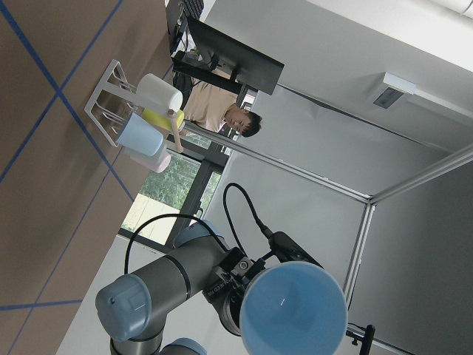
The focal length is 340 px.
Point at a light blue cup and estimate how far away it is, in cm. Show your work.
Pixel: (138, 136)
Edges: (123, 126), (158, 147)
Size in the image = √((158 − 123)² + (147 − 126)²) = 41 px
Real size ≈ 8.2 cm
Depth = focal length × real size / size in the image = 340 × 8.2 / 41 = 68.0 cm
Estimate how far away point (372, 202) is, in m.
1.421
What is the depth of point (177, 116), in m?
0.841
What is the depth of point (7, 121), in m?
0.509
